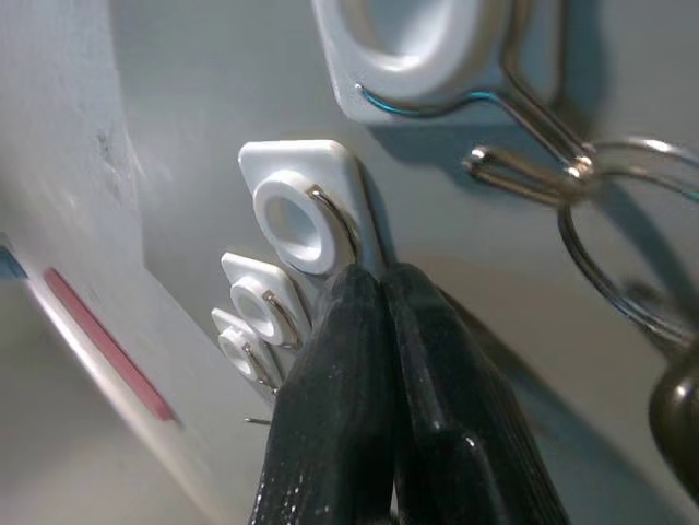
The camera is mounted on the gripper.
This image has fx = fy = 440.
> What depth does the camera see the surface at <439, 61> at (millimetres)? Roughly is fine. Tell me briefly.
62 millimeters.
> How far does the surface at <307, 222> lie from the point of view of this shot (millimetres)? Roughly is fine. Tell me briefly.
Looks like 110 millimeters.
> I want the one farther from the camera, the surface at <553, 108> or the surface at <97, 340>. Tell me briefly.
The surface at <97, 340> lies farther out.
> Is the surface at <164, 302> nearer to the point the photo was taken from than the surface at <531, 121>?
No
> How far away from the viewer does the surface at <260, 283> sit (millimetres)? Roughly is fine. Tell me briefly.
153 millimeters or so.
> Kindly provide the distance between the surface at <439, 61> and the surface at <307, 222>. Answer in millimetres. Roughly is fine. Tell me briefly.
They're about 57 millimeters apart.
